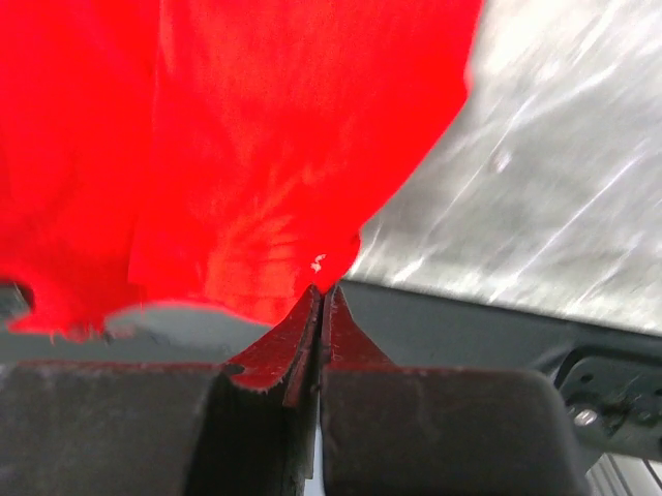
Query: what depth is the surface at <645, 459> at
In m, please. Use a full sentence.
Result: The z-distance from the camera to the surface at <645, 459> is 0.249 metres.
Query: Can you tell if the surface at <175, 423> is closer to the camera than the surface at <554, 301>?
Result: yes
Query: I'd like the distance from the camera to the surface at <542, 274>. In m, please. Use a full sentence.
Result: Seen from the camera, the surface at <542, 274> lies at a depth of 0.204 metres.
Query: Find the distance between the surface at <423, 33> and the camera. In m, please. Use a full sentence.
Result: The surface at <423, 33> sits 0.158 metres from the camera.
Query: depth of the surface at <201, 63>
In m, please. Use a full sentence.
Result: In this image, the depth of the surface at <201, 63> is roughly 0.167 metres.
